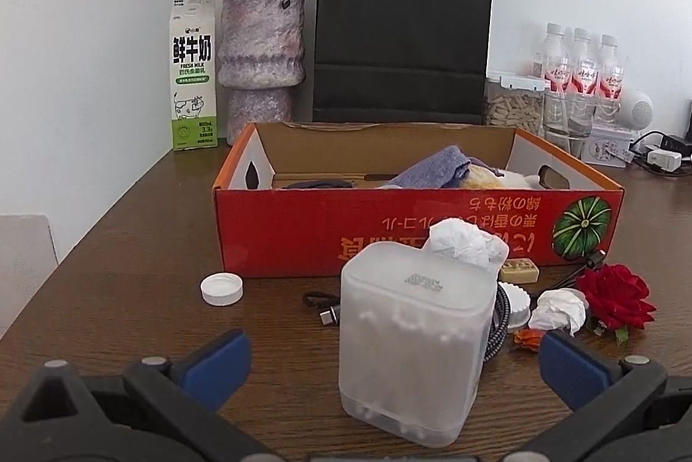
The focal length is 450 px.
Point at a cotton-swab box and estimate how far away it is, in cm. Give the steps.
Pixel: (414, 343)
Endpoints: (339, 326), (483, 354)
Span in the image = √((483 − 339)² + (354 − 326)²) = 147 px
True span ≈ 6.3 cm
Depth = focal length × true span / span in the image = 450 × 6.3 / 147 = 19.3 cm
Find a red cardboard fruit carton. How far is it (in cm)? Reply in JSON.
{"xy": [417, 222], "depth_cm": 32.4}
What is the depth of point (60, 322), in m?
0.247
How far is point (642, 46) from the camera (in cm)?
77.5
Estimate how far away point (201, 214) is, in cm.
42.9
